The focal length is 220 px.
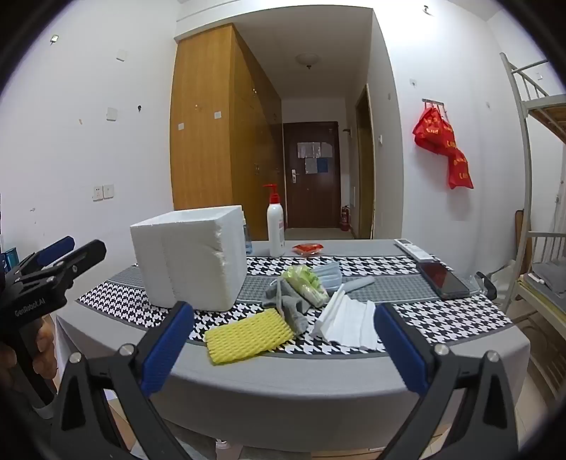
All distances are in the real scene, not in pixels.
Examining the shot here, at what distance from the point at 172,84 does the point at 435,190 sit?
7.828 ft

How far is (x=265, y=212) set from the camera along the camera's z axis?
266.2cm

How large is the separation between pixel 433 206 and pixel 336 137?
2.880 metres

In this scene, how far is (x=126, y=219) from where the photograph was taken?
1191mm

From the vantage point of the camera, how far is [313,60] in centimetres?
203.8

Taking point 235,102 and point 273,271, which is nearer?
point 273,271

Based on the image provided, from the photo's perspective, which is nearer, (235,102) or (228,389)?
(228,389)

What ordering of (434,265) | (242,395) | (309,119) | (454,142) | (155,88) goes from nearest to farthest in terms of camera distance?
1. (242,395)
2. (434,265)
3. (454,142)
4. (155,88)
5. (309,119)

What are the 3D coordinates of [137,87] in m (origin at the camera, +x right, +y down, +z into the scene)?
(-1.100, -1.157, 1.033)

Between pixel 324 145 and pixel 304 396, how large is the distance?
4.084 meters

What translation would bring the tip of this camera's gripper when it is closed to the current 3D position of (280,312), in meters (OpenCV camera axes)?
(-0.005, 0.072, 0.185)

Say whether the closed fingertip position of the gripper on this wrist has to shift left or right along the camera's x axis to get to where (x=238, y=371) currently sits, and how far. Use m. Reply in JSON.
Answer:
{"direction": "left", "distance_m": 0.056}

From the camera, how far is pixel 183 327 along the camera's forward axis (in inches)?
3.67

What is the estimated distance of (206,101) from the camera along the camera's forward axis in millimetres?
1435

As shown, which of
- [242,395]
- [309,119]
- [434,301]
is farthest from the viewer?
[309,119]

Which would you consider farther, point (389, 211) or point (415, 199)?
point (389, 211)

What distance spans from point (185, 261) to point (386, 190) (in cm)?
179.9

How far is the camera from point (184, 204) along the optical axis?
1.721 metres

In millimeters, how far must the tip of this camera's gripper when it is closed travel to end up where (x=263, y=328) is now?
175

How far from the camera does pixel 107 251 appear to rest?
3.364 feet

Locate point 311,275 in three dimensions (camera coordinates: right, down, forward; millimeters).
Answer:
(48, 59, 365)

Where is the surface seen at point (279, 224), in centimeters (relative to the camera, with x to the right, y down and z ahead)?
(-1.2, -4.5, 58.1)

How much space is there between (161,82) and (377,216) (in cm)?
241.1

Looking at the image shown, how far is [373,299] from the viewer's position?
36.1 cm

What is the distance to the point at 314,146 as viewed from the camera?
3.744 m

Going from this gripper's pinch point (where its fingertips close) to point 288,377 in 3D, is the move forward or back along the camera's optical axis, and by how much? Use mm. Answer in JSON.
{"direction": "forward", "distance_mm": 85}

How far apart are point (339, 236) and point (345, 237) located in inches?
4.61
